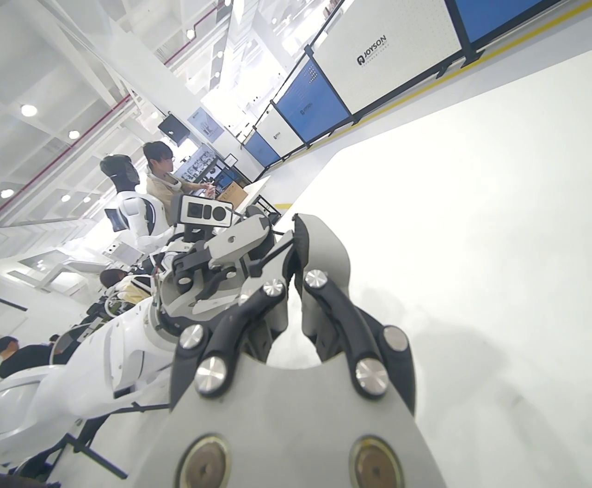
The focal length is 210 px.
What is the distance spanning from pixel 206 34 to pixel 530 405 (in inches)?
243.64

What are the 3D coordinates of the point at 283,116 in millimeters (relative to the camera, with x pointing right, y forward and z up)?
(-422, 3451, 1907)

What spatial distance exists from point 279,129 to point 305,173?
1372mm

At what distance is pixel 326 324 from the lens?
83mm

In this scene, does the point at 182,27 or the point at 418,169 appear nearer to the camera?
the point at 418,169

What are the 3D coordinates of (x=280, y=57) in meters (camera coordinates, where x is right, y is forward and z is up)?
(-0.643, 4.616, 3.884)

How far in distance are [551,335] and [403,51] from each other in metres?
2.543

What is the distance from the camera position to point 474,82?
153.5cm

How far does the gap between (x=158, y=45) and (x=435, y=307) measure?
5.556 m

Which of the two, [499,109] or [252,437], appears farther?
[499,109]

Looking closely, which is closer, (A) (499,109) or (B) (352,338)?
(B) (352,338)

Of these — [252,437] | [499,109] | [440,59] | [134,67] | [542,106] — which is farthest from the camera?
[134,67]

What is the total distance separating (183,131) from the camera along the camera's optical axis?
11.921 ft

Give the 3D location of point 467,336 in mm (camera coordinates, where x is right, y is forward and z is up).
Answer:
(127, 164, -85)

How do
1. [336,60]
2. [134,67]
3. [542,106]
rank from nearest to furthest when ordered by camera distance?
[542,106] < [336,60] < [134,67]

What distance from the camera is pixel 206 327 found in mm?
74

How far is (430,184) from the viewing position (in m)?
0.296

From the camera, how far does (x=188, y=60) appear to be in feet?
13.818

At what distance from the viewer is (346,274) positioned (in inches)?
3.99

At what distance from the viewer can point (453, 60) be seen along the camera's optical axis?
5.772ft

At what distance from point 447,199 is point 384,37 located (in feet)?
7.906

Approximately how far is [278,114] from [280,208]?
5.764 feet

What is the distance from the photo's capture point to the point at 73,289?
375.5 cm
